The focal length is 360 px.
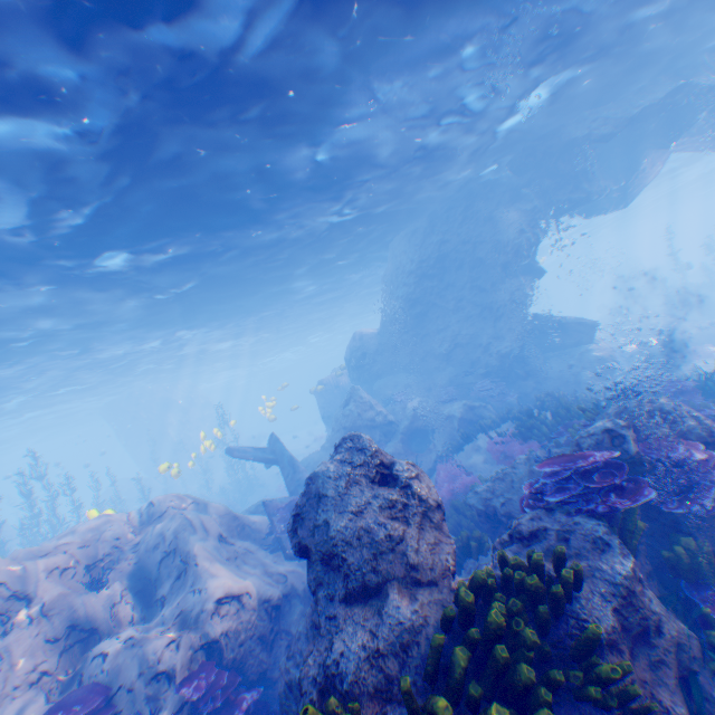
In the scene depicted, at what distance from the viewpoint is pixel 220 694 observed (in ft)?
20.7

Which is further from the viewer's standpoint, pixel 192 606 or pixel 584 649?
pixel 192 606

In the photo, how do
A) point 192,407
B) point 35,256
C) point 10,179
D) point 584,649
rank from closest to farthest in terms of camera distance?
1. point 584,649
2. point 10,179
3. point 35,256
4. point 192,407

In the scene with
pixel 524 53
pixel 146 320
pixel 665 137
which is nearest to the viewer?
pixel 524 53

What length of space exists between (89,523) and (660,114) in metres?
24.9

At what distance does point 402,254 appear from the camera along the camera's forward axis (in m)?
21.1

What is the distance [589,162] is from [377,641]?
66.5ft

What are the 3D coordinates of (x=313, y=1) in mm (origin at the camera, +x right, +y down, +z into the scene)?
(-853, -6878, 6910)

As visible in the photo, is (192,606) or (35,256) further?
(35,256)

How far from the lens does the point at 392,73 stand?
9.31 m

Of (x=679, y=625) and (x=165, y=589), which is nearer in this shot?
(x=679, y=625)

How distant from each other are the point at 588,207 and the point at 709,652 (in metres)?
20.9

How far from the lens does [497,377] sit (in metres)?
19.1

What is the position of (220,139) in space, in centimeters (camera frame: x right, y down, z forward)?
(-361, -576, 943)

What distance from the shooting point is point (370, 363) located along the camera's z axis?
23.4 metres

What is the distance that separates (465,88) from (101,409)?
164 ft

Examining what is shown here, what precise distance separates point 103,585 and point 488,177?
21152 mm

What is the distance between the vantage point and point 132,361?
28.5 meters

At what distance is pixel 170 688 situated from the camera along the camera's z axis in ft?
20.4

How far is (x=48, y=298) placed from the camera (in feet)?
47.1

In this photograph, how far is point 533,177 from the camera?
17188 millimetres

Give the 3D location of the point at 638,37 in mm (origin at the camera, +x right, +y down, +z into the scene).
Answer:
(8965, -10212, 11406)

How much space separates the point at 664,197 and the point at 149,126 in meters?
52.5
